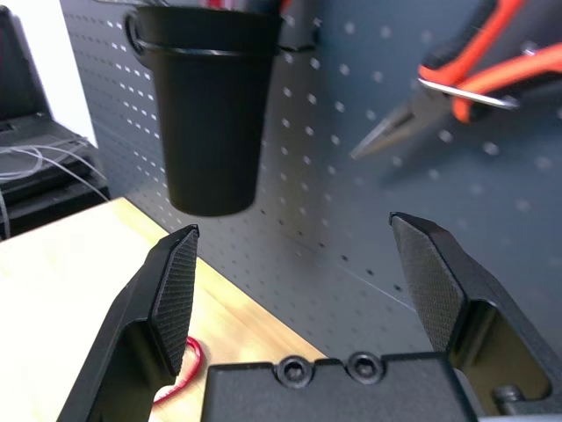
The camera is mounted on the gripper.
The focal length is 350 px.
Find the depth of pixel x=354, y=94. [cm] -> 23.9 cm
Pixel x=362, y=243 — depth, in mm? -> 266 mm
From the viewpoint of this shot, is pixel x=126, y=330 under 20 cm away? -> yes
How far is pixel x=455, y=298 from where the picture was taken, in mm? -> 83 mm
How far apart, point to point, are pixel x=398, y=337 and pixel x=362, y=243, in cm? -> 7.7 cm
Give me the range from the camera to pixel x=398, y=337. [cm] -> 26.4 cm
